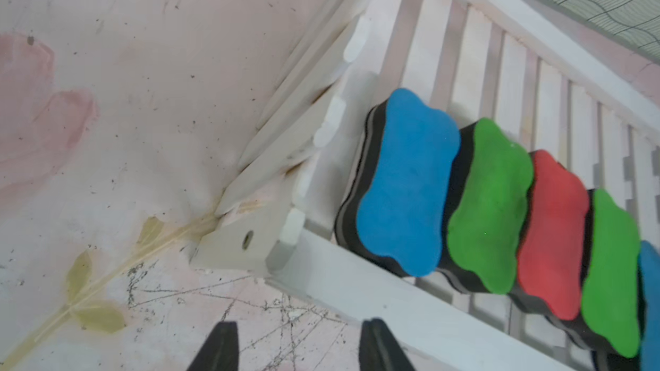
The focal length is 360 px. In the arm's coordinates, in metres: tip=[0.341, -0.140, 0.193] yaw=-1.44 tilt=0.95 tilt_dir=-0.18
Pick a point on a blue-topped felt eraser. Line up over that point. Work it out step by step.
Blue-topped felt eraser: pixel (392, 209)
Spot straight below the gripper: (202, 321)
Offset right in the image ≈ 0.045 m
Offset up in the image ≈ 0.040 m
Image right, in the arm's axes = (cos(yaw), sin(yaw)) = (cos(-1.44), sin(-1.44)) = (0.130, -0.991)
Image up, in the arm's axes = (-sin(yaw), cos(yaw)) = (0.991, 0.130)
Move = offset right × image right + offset up × image up = 0.045 × (0.130, -0.991) + 0.040 × (0.991, 0.130) = (0.045, -0.039) m
Target = tip + move = (0.341, -0.140) + (0.045, -0.039) = (0.386, -0.179) m
Distance to move = √(0.045² + (-0.039)²) = 0.060 m
Lined up before moving (within 0.02 m)? 0.060 ≥ 0.02, so no
